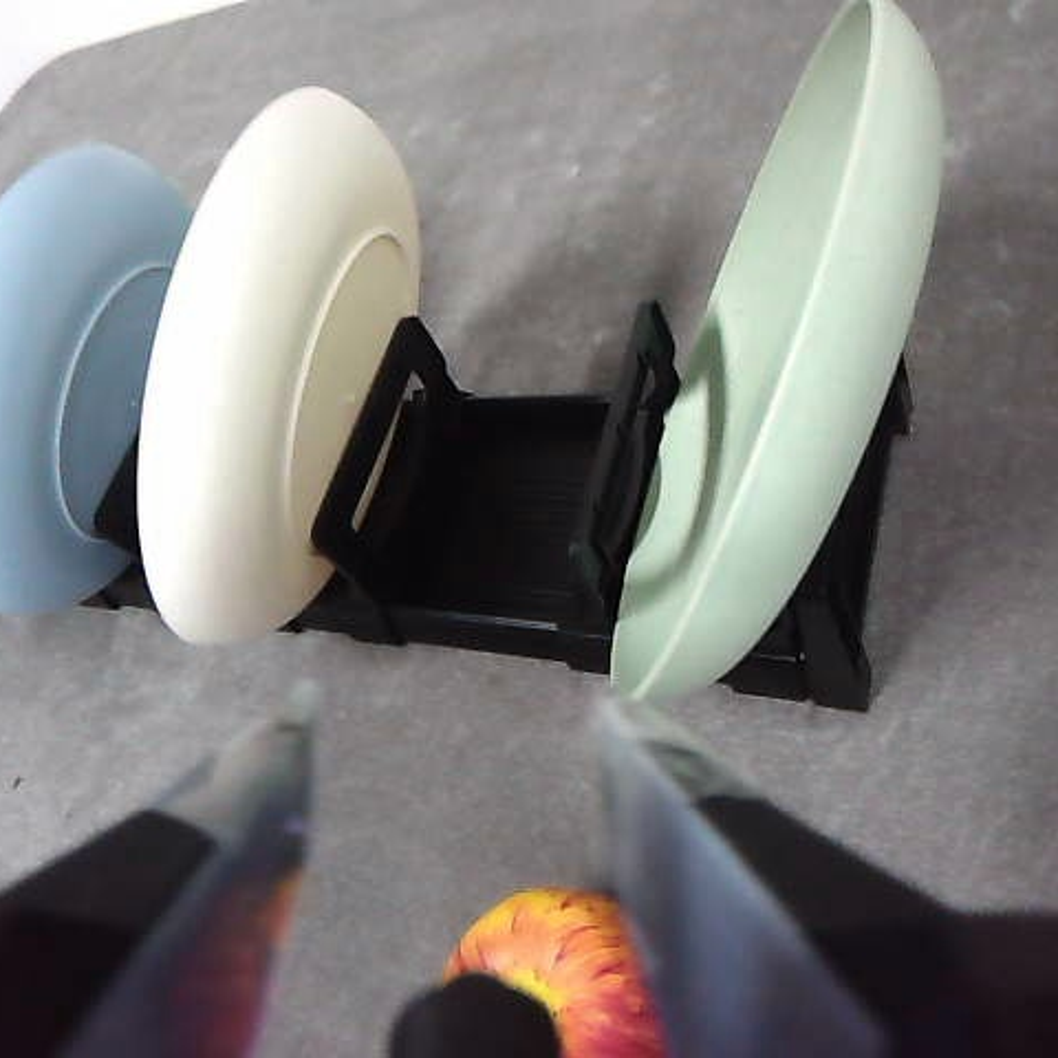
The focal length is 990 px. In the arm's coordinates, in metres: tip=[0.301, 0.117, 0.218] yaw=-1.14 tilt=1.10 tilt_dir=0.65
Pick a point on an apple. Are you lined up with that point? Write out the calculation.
Apple: at (563, 970)
Going straight down, the gripper lands at: (740, 1042)
Error right in the image: about -0.031 m
Error up in the image: about 0.007 m
Image right, in the arm's axes = (cos(yaw), sin(yaw)) = (cos(-1.14), sin(-1.14)) = (0.418, -0.909)
Image up, in the arm's axes = (-sin(yaw), cos(yaw)) = (0.909, 0.418)
Move = error right * image right + error up * image up = -0.031 * (0.418, -0.909) + 0.007 * (0.909, 0.418) = (-0.007, 0.031) m
Target = tip + move = (0.301, 0.117) + (-0.007, 0.031) = (0.294, 0.148) m
Distance to move = sqrt((-0.007)^2 + 0.031^2) = 0.032 m
Lined up (within 0.02 m)? 0.032 >= 0.02, so no
